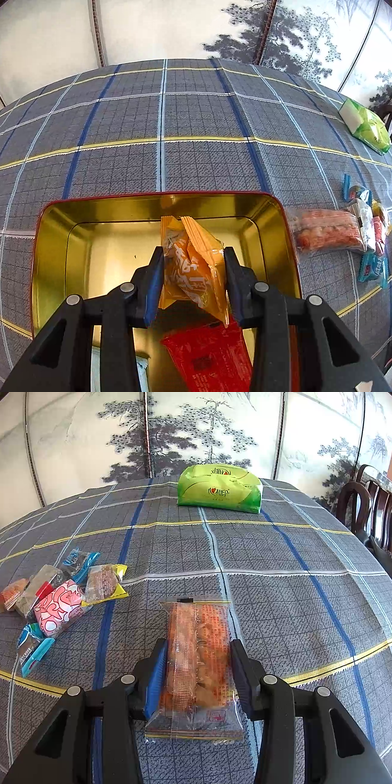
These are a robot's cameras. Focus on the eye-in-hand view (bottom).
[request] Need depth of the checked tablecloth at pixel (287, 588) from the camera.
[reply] 168 mm
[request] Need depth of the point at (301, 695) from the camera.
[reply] 64 mm
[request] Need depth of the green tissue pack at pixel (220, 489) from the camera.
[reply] 253 mm
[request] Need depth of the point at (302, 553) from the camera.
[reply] 207 mm
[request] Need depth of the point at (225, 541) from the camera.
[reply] 217 mm
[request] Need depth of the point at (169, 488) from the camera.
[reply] 362 mm
